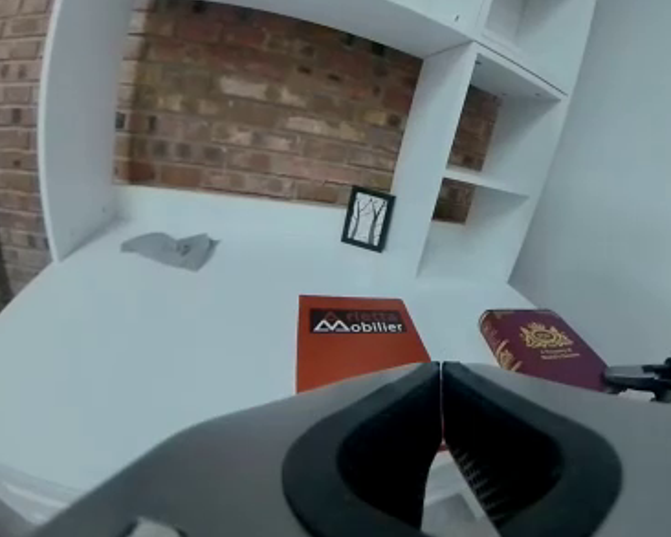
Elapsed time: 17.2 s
What's the depth of the spot at (494, 354) in this frame? Answer in m.
Answer: 0.394
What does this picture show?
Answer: A gripper is held over a white desk with an orange-red book, a maroon book, a small black-framed picture and a grey piece of material, with white shelving and a brick wall behind.
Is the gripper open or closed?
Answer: The gripper is closed.
I need the actual distance from the maroon book at (541, 345) to the orange book at (358, 338), not the on-screen one. Answer in m.
Answer: 0.281
Which sits further from the lens, the spot at (638, 349) or the orange book at (358, 338)?
Answer: spot at (638, 349)
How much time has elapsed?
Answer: 17.2 s
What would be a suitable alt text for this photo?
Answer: Wide-angle gripper view of books and a small framed picture on a white shelved desk.
